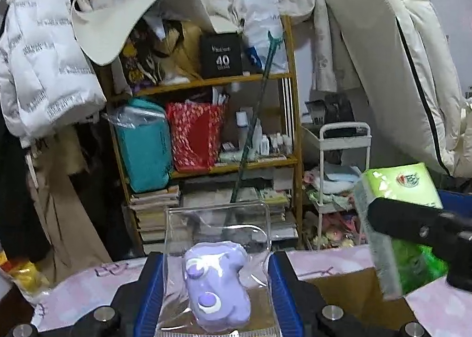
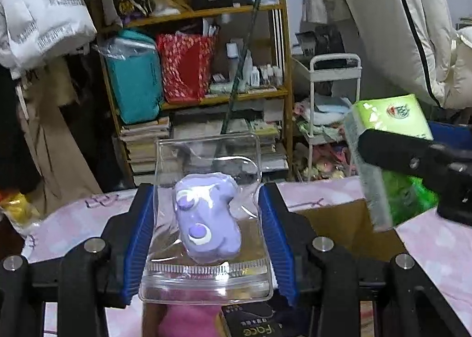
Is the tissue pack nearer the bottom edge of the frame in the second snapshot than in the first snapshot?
no
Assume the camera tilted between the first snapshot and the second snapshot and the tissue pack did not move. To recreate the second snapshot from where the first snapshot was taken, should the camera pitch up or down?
down
